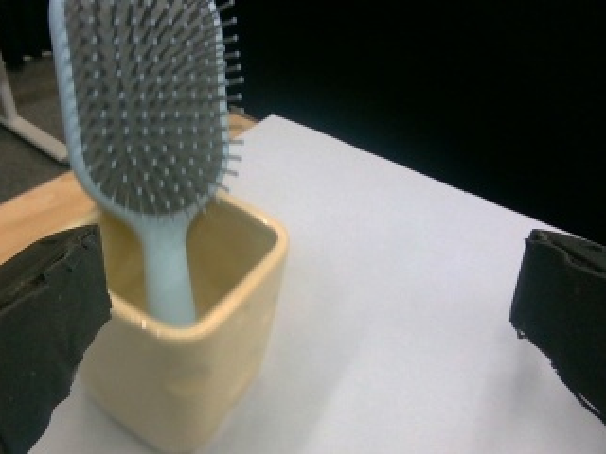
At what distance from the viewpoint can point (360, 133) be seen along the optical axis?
2.040 feet

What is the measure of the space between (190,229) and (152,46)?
0.327 ft

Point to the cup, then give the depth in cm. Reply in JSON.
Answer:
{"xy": [192, 349], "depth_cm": 14.3}

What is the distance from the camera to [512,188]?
1.845 feet

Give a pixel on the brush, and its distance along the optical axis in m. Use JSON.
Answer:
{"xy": [144, 104], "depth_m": 0.166}

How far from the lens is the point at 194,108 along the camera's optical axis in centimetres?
17.8

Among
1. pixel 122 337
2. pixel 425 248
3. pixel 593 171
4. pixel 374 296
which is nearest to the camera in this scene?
pixel 122 337

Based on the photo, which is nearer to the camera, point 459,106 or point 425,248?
point 425,248

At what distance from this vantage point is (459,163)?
0.58 metres

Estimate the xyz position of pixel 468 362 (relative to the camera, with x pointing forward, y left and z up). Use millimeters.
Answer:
(296, -115, -95)

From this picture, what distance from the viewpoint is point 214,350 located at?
0.15 m

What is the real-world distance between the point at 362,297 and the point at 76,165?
0.745 feet

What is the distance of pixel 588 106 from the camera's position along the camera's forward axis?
48.8cm

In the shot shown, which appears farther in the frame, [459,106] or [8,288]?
[459,106]

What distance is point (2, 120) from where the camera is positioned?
1440 millimetres

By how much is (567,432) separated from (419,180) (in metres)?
0.28

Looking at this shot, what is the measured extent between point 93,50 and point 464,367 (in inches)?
11.40

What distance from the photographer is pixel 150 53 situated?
0.533ft

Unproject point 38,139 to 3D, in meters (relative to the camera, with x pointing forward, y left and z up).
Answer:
(1.402, 0.950, 0.317)
